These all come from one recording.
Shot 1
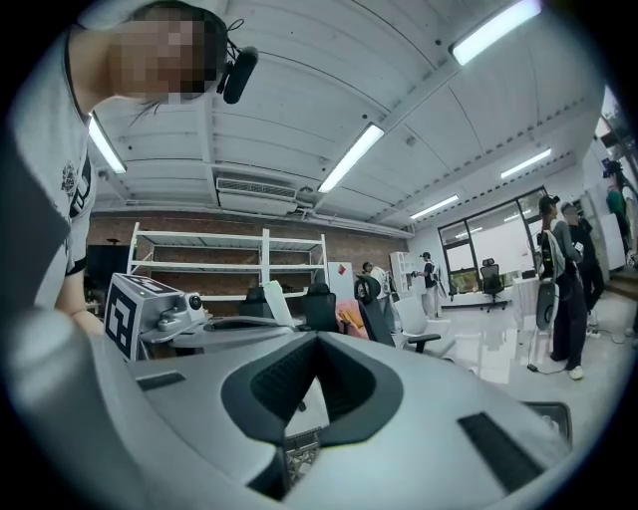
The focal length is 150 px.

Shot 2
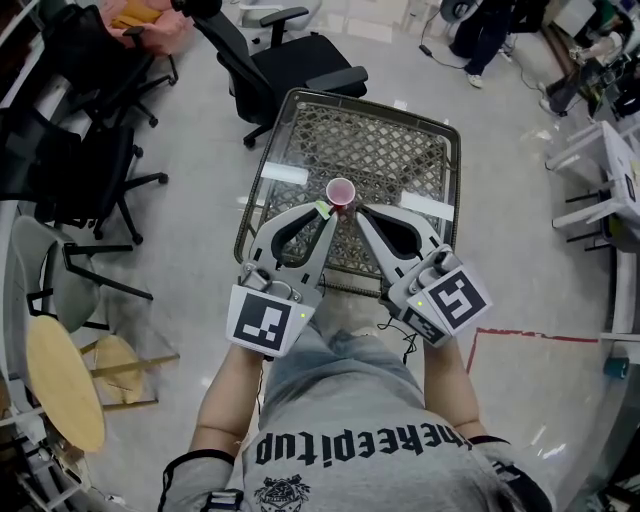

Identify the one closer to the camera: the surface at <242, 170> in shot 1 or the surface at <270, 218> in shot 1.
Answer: the surface at <242, 170> in shot 1
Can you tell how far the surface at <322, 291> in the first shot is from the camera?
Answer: 2.01 m
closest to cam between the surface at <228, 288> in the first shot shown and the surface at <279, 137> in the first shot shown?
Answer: the surface at <279, 137> in the first shot shown
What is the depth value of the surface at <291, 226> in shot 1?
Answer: 2.71 m
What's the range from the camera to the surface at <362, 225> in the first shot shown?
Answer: 3.07 m
